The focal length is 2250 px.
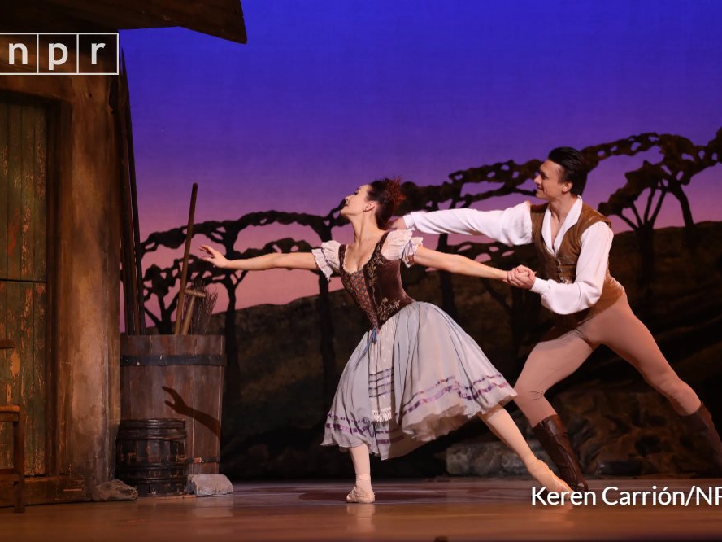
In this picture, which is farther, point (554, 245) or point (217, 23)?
point (217, 23)

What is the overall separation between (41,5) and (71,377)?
1992 millimetres

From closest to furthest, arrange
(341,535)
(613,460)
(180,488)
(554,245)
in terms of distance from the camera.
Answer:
(341,535)
(554,245)
(180,488)
(613,460)

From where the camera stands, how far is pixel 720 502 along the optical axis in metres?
9.52

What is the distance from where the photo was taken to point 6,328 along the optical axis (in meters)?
11.8

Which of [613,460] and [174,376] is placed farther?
[613,460]

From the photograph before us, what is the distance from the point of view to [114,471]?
40.9 feet

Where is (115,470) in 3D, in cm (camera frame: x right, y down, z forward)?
(-136, 110, 1244)

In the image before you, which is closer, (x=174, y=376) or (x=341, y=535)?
(x=341, y=535)

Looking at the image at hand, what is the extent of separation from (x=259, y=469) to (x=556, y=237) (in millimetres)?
10018

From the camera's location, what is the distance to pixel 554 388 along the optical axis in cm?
1990

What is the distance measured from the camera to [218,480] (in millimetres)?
12754

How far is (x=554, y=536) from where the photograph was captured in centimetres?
636

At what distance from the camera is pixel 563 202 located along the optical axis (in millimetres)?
10613

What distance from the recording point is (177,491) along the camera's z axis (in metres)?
12.4

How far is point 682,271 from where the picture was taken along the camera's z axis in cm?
2049

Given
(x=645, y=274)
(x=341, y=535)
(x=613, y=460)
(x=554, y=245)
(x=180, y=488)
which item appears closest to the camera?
(x=341, y=535)

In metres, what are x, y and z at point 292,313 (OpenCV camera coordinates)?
(-0.67, 0.42, 22.11)

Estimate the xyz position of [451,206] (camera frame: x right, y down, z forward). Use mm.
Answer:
(790, -563, 19637)

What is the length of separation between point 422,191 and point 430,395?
10016 mm

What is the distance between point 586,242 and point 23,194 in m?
3.35

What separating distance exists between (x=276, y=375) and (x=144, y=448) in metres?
9.65

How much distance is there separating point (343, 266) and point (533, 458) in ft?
5.30
